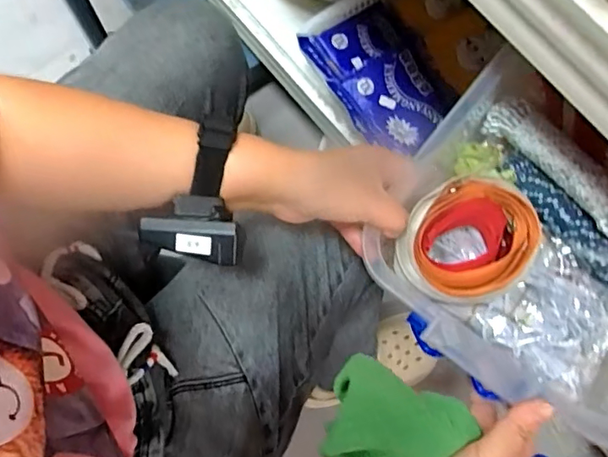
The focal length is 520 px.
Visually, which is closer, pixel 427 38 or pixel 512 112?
pixel 512 112

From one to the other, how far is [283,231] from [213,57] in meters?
0.18

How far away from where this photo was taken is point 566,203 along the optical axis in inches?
17.54

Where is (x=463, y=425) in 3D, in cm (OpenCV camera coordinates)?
(11.0, 13.6, 35.6)

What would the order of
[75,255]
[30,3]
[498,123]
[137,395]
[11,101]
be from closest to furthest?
[11,101] < [137,395] < [75,255] < [498,123] < [30,3]

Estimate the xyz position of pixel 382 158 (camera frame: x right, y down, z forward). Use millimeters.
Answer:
(61, -54, 402)

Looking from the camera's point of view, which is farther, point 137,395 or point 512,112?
point 512,112

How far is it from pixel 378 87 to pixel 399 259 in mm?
337

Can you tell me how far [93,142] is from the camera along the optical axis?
33.7 centimetres

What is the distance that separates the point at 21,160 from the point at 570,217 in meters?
0.42

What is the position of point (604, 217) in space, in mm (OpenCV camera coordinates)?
(248, -9, 428)

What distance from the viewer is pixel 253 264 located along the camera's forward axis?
1.441 ft

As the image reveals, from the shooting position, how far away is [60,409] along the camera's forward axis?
250 mm

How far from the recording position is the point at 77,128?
0.33 m

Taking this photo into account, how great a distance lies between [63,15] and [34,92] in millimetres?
845

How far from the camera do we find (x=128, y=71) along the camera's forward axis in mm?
470

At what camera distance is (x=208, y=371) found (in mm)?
410

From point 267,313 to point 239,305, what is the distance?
0.080 feet

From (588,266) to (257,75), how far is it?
666mm

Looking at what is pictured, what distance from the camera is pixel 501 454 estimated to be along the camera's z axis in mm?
340

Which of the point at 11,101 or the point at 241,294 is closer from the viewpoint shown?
the point at 11,101

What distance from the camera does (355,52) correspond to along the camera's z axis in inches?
27.79

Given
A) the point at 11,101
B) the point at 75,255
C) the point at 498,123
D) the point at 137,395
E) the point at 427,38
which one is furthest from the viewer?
the point at 427,38
